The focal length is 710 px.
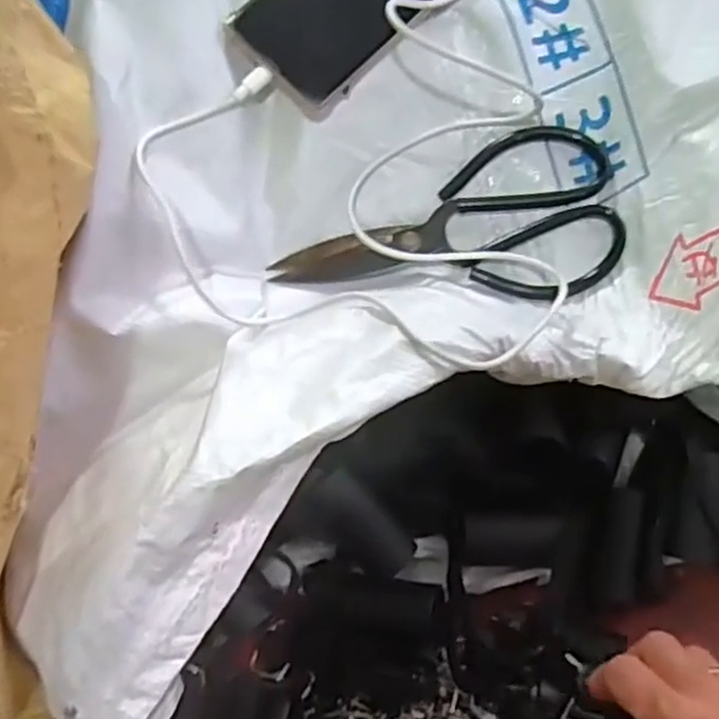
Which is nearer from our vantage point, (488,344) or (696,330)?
(488,344)

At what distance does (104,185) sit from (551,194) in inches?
9.92

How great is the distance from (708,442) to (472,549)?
0.14 metres

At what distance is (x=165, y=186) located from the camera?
0.39 metres

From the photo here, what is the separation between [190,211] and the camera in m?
0.40

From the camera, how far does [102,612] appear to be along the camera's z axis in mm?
304

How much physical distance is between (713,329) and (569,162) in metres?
0.13

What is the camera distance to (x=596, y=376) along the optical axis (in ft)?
1.22

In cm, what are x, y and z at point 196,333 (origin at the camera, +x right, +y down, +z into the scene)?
(-8.6, -1.4, 38.1)

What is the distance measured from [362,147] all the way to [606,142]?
14.3 cm

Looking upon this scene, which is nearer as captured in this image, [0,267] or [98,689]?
[0,267]

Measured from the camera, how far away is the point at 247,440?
1.016 feet

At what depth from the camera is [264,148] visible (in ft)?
1.38

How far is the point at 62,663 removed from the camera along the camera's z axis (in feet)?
1.01

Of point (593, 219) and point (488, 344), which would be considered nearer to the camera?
point (488, 344)

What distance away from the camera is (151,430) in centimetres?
35.8

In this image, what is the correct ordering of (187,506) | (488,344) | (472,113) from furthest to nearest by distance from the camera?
(472,113)
(488,344)
(187,506)

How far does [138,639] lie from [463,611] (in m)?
0.17

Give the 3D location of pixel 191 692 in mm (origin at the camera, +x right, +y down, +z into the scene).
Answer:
(-81, 161, 351)

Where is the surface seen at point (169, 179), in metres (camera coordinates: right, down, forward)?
(-0.104, -0.099, 0.392)

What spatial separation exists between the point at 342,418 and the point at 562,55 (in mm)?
264

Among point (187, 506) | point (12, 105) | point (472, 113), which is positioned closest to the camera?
point (12, 105)

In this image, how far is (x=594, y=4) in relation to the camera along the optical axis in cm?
41.5
